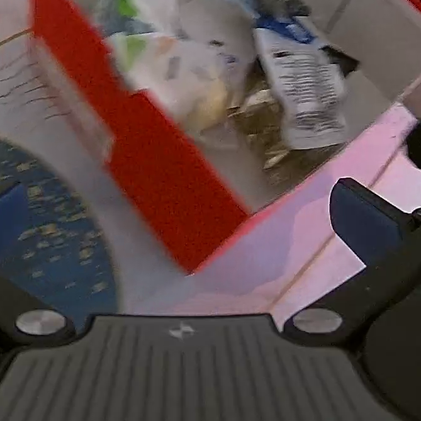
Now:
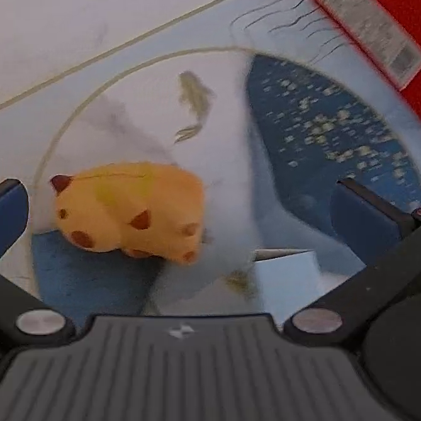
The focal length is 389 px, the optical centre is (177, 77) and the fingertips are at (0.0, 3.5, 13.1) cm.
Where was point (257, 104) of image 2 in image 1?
out of view
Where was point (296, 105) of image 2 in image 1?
out of view
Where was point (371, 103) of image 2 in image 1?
[69, 179]
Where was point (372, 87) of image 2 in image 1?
[75, 162]
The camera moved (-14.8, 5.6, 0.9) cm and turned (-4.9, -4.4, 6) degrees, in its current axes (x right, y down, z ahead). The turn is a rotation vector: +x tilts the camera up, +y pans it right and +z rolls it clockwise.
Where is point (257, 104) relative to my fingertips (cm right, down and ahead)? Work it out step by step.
Match in image 1: out of view, so can't triangulate
Depth by eye: about 25.2 cm
Right of the camera = (x - centre x) * depth / focal length = (257 - 177) * 25.2 / 389 = 5.2 cm
Down from the camera = (y - centre y) * depth / focal length = (104 - 77) * 25.2 / 389 = 1.7 cm
Offset = (right, down, depth) - fingertips = (5.2, 1.7, 25.2) - (0.0, 3.5, 13.1) = (5.2, -1.8, 12.1) cm
Between the fingers? no
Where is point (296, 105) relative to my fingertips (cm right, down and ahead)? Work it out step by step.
Match in image 1: out of view, so can't triangulate
Depth by eye: about 25.2 cm
Right of the camera: about 8.0 cm
Down from the camera: about 1.9 cm
Offset = (right, down, depth) - fingertips = (8.0, 1.9, 25.2) - (0.0, 3.5, 13.1) = (8.0, -1.6, 12.1) cm
Between the fingers? no
